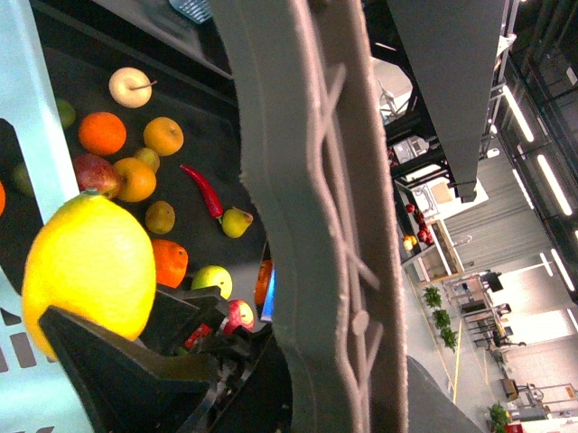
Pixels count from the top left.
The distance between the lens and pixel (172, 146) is 75.3 cm.
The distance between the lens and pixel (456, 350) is 7.3 cm.
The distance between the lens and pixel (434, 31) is 34.8 cm.
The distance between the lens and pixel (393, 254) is 6.4 cm.
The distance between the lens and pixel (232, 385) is 11.8 cm.
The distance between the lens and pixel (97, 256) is 15.3 cm.
